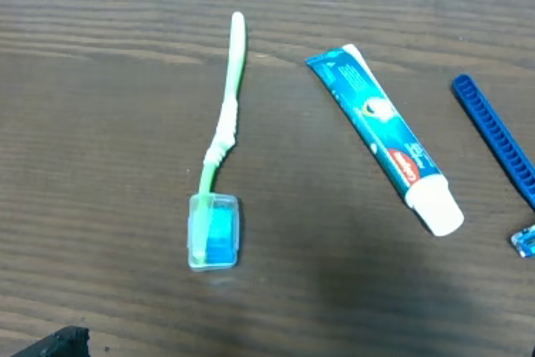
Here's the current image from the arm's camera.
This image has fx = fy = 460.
[request] How far is the toothpaste tube at (342, 68) from my fingertips (centimeters)? Just the number.
[reply] 20.3
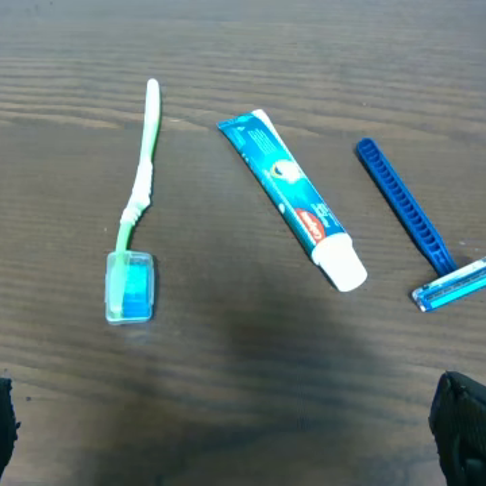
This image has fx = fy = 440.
[request] How far is the blue razor at (463, 281) from my fingertips (centimeters)? Just the number.
[reply] 17.2
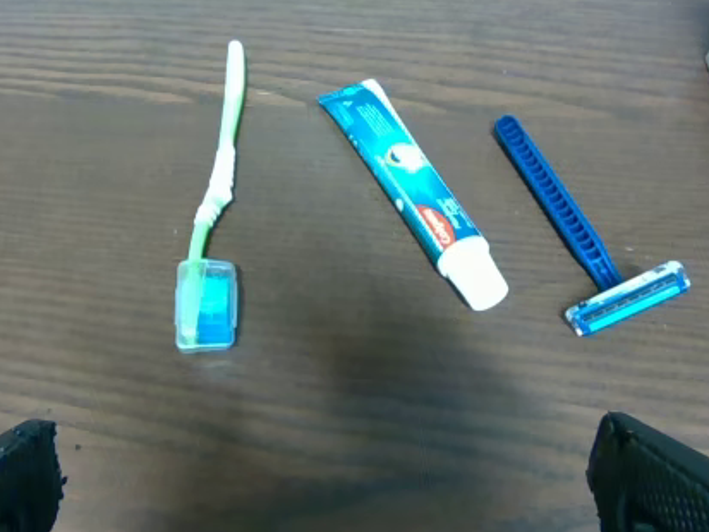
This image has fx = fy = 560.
[request] How far is the blue razor at (630, 297) from my fingertips (centimeters)? Just the number.
[reply] 17.2
